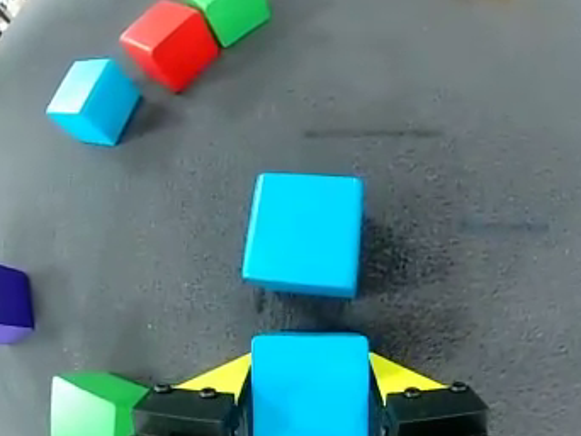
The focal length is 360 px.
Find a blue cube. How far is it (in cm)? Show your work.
Location: (303, 248)
Edges: (298, 292), (309, 175)
Size in the image = √((309 − 298)² + (292 − 175)²) = 118 px
Real size ≈ 3.2 cm
Distance from the camera = focal length × real size ÷ size in the image = 360 × 3.2 ÷ 118 = 9.8 cm
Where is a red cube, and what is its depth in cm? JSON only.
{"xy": [170, 41], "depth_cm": 12.8}
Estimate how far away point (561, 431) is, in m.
0.093
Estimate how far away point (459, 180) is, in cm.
12.4
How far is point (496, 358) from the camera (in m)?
0.105
